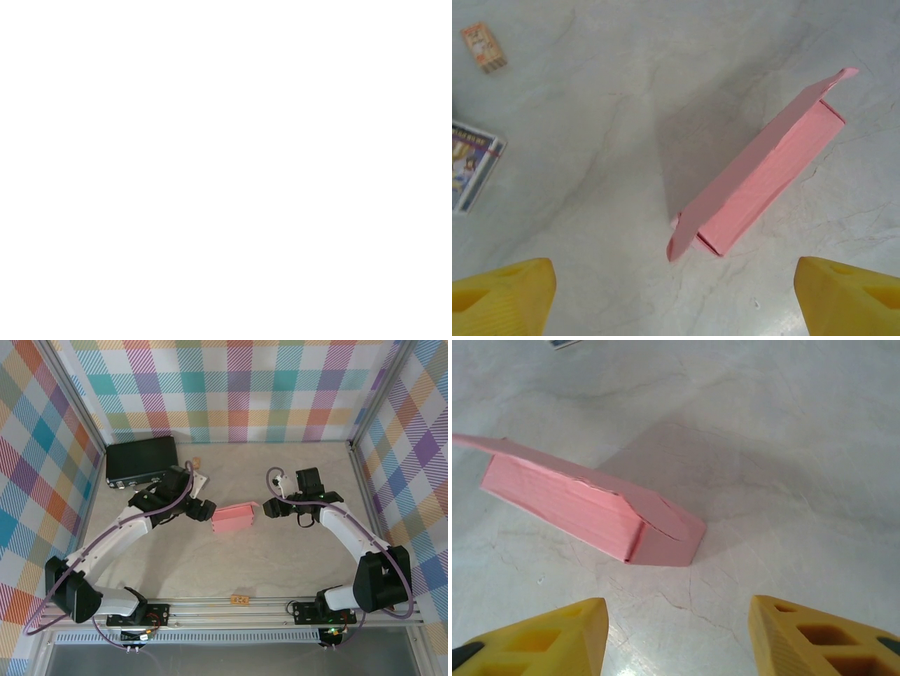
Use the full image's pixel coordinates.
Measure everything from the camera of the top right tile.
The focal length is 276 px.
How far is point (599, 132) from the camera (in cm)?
31.8
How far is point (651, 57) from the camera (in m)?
0.347
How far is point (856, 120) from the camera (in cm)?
33.3
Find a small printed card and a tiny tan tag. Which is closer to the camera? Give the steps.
Small printed card: pixel (469, 162), depth ≈ 28.5 cm
Tiny tan tag: pixel (484, 47), depth ≈ 32.6 cm
Comparison: 28.5 < 32.6
Closer to the camera: small printed card
